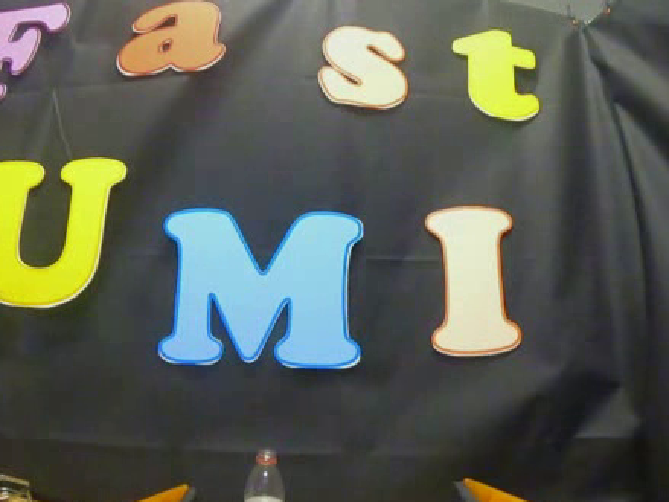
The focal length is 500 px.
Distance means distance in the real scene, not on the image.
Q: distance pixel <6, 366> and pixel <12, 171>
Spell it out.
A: Eighteen inches.
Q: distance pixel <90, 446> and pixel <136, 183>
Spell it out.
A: Twenty-two inches.
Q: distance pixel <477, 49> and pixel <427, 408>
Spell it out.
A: Thirty-four inches.
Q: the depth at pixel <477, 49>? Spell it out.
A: Thirty-eight inches.
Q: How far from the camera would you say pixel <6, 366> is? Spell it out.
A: Thirty inches.
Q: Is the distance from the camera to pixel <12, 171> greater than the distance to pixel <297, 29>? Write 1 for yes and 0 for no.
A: 0
